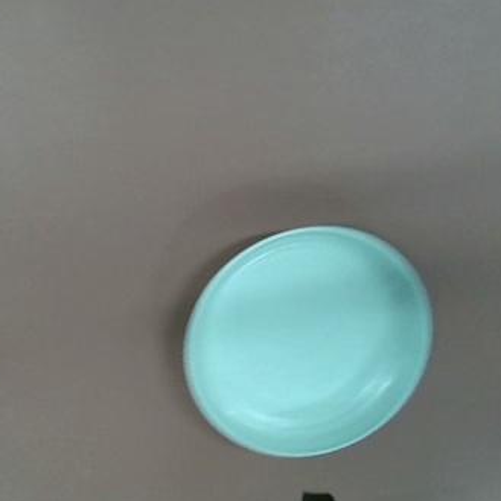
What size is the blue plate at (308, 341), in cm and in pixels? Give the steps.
True span ≈ 19.9 cm
Opposite edges: (185, 341), (430, 341)
Span in pixels = 430 − 185 = 245 px
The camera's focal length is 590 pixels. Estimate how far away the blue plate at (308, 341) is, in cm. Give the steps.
Distance = focal length × true span / span in pixels = 590 × 19.9 / 245 = 47.9 cm
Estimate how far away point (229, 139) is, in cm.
44.2
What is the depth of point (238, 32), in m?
0.420
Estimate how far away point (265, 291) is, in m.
0.476
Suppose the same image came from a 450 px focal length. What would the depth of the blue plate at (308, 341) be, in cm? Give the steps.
Distance = focal length × true span / span in pixels = 450 × 19.9 / 245 = 36.6 cm
